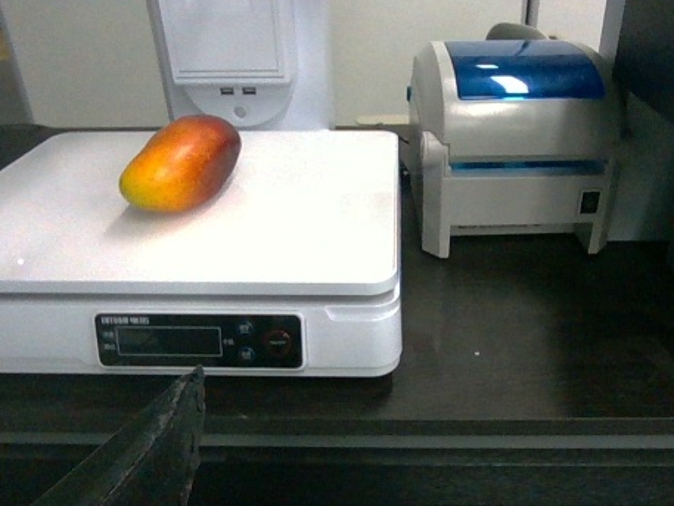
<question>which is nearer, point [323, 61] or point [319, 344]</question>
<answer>point [319, 344]</answer>
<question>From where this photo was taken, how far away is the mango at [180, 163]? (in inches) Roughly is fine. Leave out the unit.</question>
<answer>17</answer>
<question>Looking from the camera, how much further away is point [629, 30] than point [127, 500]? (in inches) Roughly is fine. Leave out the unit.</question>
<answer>15</answer>
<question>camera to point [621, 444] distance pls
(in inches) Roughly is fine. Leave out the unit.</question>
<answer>15</answer>
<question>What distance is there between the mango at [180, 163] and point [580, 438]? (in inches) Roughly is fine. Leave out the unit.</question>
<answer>13</answer>
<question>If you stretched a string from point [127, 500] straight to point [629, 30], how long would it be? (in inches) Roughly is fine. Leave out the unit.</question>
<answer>20</answer>
